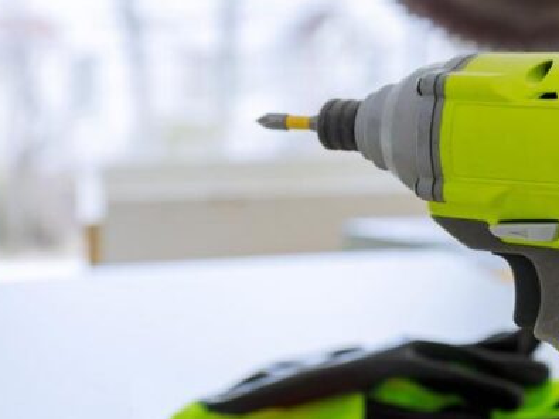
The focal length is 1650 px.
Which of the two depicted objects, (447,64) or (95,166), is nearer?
(447,64)

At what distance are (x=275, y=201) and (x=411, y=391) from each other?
1554 mm

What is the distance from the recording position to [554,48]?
1.62 metres

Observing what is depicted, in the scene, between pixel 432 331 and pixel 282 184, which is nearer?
pixel 432 331

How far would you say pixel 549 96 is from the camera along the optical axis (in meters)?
0.69

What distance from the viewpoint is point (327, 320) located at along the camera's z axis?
1523mm

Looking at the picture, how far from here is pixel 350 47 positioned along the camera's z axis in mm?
3133

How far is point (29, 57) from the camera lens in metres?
3.05

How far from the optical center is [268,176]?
297cm

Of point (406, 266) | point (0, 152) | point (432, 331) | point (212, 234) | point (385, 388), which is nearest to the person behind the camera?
point (385, 388)

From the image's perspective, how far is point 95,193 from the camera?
2.72 meters

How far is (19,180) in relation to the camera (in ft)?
10.1

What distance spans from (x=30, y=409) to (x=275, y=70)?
198 cm

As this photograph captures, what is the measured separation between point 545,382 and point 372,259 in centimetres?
77

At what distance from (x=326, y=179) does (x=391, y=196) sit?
1.13 ft

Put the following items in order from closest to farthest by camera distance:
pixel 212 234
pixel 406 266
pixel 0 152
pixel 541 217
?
1. pixel 541 217
2. pixel 406 266
3. pixel 212 234
4. pixel 0 152

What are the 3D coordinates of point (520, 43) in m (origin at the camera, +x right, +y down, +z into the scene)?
(0.24, -0.17, 1.66)

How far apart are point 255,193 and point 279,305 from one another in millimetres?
997

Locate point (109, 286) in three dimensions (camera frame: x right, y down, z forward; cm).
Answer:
(-17, 8, 170)

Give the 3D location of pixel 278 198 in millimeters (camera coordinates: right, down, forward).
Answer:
(-2, -17, 2597)

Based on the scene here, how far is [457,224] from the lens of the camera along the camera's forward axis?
730 millimetres

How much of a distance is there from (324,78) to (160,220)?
75 centimetres

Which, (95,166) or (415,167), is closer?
(415,167)
